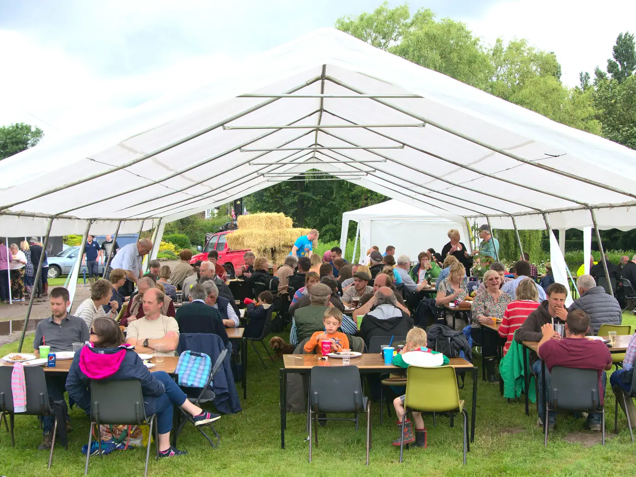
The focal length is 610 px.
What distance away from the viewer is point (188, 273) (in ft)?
30.6

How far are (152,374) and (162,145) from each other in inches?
79.0

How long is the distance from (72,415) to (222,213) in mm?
42665

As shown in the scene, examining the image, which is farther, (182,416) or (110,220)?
(110,220)

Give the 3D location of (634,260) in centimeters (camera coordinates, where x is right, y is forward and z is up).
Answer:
(676, 1305, -48)

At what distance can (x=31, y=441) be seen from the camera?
16.2 feet

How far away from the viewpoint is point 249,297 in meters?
10.1

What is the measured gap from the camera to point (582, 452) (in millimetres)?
4612

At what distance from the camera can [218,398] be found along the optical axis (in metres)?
5.46

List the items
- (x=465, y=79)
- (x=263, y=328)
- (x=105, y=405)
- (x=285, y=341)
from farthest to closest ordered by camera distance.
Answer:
(x=465, y=79)
(x=285, y=341)
(x=263, y=328)
(x=105, y=405)

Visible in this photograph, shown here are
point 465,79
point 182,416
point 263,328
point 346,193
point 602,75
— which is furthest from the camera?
point 602,75

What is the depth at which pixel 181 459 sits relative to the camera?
451 centimetres

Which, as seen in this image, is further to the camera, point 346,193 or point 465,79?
point 346,193

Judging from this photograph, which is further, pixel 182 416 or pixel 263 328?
pixel 263 328

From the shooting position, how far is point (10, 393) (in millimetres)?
4426

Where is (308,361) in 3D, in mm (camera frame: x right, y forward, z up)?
(-73, 4836, -974)

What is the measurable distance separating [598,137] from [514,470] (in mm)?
2561

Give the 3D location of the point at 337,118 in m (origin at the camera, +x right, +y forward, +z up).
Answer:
(0.22, 7.04, 1.39)

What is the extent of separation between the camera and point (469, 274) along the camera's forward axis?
1253 centimetres

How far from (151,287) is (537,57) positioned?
1154 inches

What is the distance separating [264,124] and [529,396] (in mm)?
3800

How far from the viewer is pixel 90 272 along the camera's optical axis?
1913cm

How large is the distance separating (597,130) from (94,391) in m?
29.5
